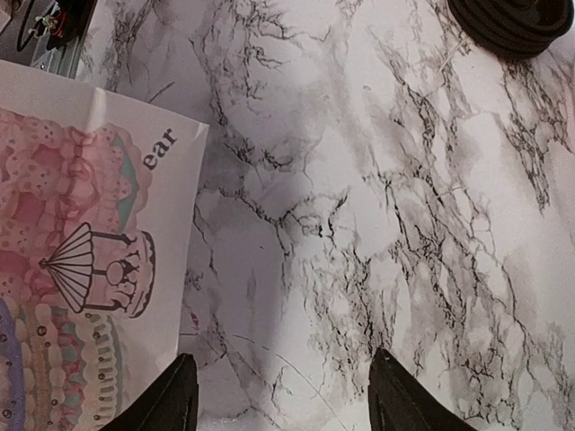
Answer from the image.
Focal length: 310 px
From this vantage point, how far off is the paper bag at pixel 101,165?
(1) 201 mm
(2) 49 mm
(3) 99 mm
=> (3) 99 mm
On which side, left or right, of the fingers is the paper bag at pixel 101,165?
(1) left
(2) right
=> (1) left
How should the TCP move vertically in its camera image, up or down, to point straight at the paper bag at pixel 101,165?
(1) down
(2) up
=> (2) up
